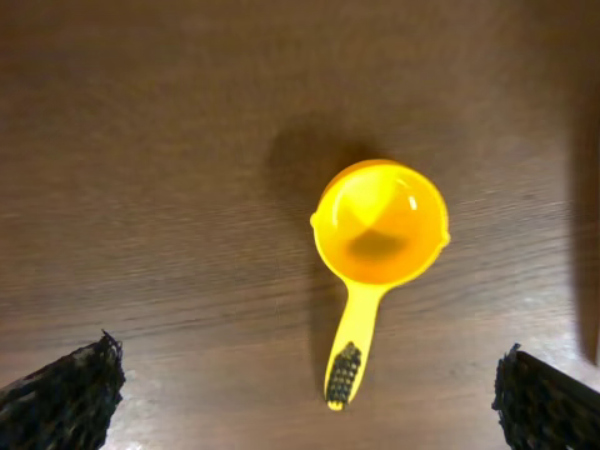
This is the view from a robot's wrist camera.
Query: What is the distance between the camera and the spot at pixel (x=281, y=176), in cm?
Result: 23.1
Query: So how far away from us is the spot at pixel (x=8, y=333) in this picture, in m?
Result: 0.252
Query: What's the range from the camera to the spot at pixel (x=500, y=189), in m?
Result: 0.229
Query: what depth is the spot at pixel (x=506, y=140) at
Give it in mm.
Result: 224
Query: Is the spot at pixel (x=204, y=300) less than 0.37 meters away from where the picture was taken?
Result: yes
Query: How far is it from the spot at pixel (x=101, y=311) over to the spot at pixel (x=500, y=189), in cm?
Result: 24.7
